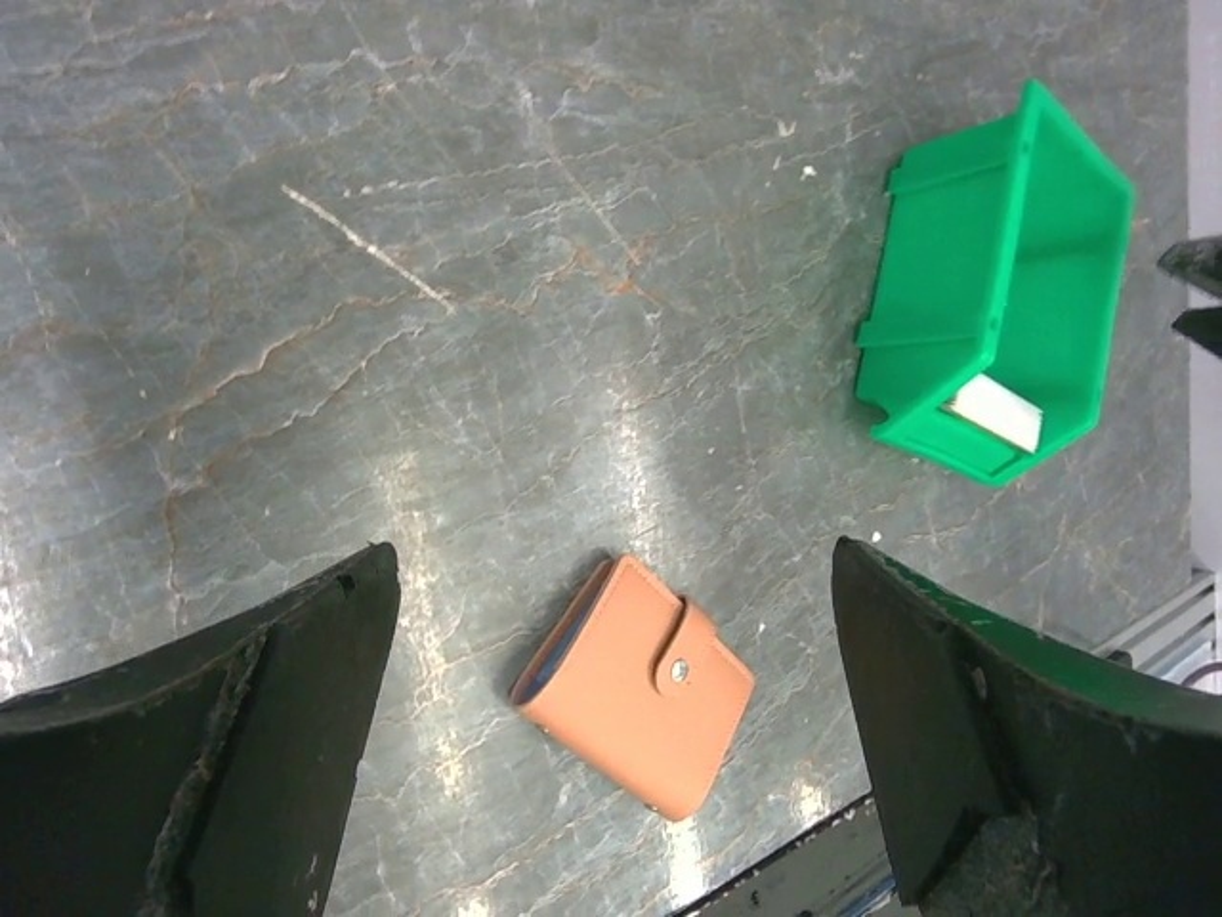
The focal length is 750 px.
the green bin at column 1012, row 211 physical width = 0.13 metres
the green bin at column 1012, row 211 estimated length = 0.20 metres
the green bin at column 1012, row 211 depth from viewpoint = 0.35 metres
